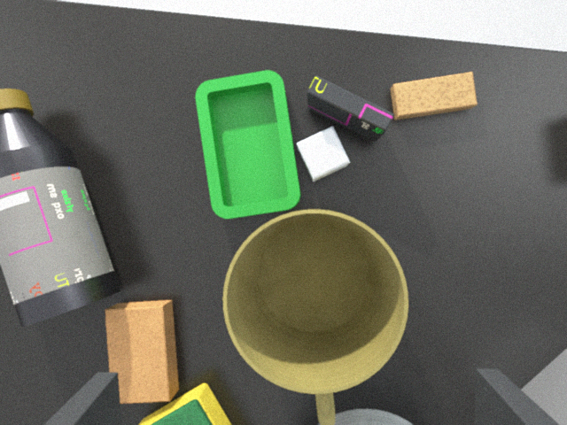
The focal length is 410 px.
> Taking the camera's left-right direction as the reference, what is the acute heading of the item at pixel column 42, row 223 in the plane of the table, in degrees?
approx. 71°
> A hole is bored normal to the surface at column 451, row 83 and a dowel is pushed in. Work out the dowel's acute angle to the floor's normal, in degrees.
approx. 0°
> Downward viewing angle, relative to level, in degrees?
approx. 86°
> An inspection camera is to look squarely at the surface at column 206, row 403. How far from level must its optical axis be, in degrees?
approx. 1°
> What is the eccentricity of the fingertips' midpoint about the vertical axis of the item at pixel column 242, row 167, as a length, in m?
approx. 0.100 m
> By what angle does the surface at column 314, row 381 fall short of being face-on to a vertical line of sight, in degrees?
approx. 89°
